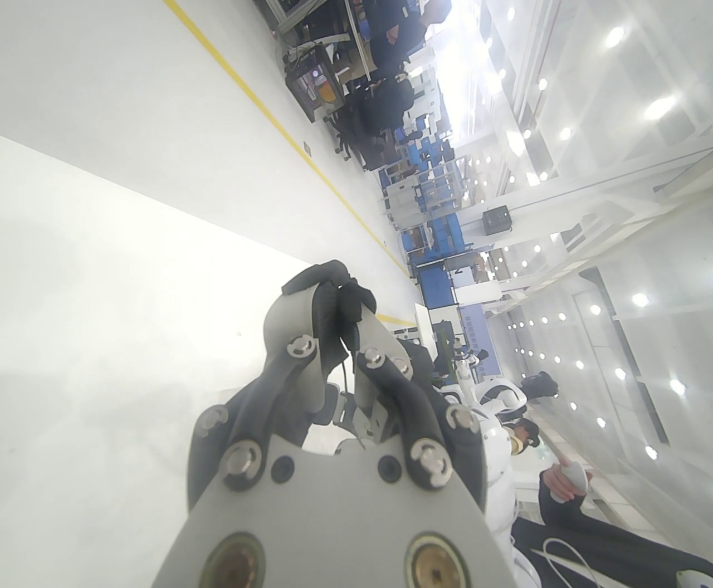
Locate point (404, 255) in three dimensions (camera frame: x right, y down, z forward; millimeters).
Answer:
(1589, -950, 6368)

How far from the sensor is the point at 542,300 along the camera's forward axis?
7.21 metres

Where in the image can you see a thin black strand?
(345, 380)

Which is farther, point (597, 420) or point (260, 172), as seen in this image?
point (597, 420)

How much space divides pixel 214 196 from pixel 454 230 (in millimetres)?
5963

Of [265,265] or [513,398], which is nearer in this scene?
[265,265]

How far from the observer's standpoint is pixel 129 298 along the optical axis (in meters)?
0.28

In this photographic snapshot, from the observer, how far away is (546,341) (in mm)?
7187

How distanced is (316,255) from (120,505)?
2122 mm

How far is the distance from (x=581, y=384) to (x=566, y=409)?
2.648 feet

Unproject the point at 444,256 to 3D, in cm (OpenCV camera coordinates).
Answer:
(261.4, -91.9, 635.9)

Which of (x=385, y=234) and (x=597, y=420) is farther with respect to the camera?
(x=597, y=420)

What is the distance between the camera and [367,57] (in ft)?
8.08

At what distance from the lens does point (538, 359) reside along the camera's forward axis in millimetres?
7276

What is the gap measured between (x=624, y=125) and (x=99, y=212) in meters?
7.72

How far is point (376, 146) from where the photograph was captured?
401.7 cm

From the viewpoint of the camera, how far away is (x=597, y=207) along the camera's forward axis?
550.3 centimetres

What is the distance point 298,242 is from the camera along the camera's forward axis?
2.07m
